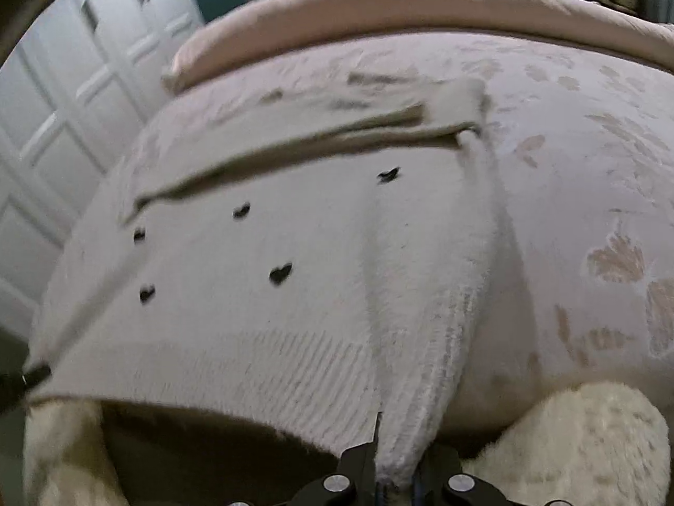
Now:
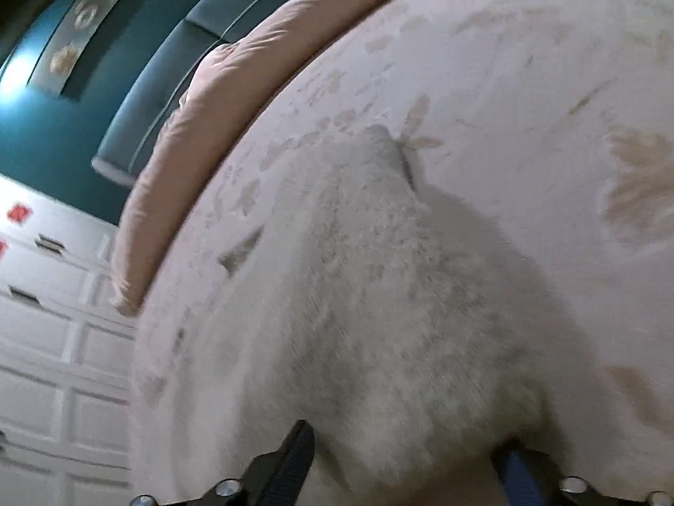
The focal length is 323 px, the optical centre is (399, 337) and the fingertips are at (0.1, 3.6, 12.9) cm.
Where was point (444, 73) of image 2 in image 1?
[563, 135]
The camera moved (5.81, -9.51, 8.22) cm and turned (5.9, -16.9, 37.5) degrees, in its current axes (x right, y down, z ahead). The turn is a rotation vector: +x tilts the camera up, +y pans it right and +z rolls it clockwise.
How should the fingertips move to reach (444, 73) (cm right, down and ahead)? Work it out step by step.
Match in image 1: (563, 135)
Lens distortion: too large to triangulate
Depth ~ 19.3 cm
Right of the camera ~ 3.6 cm
Down from the camera ~ -21.3 cm
From the fingertips = (right, down, depth) - fingertips = (3.6, -21.3, 19.3) - (0.1, 3.6, 12.9) = (3.5, -24.9, 6.4) cm
Is that point where the fingertips would close? no
